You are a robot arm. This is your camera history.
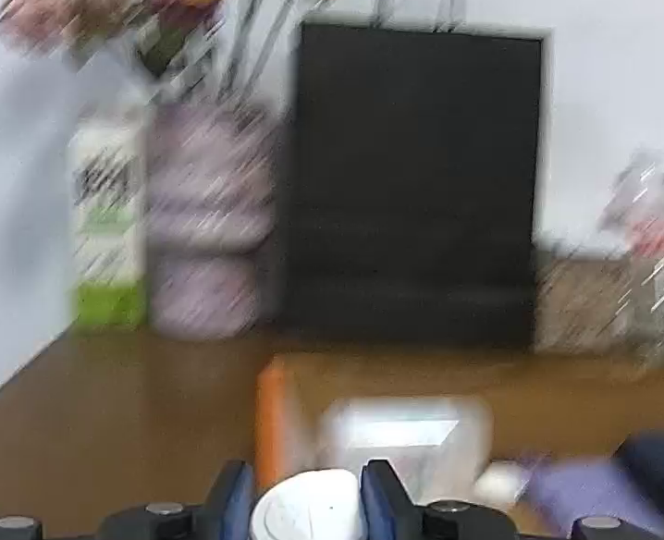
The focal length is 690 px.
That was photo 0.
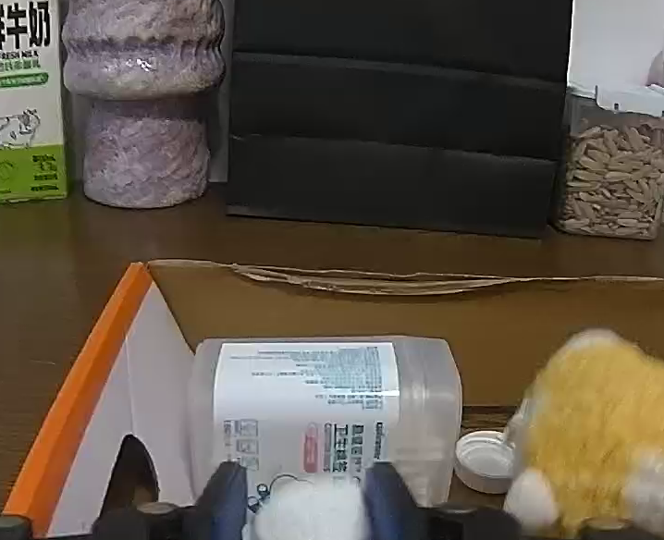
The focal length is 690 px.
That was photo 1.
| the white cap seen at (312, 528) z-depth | 12.9 cm |
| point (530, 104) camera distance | 50.5 cm |
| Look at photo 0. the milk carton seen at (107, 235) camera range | 69.8 cm |
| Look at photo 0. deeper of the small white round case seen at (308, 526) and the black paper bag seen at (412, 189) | The black paper bag |
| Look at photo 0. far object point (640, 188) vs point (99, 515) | Point (640, 188) |
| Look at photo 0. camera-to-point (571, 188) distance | 78.7 cm |
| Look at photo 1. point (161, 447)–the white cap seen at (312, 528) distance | 10.4 cm |
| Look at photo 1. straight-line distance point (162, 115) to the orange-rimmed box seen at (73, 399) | 39.5 cm |
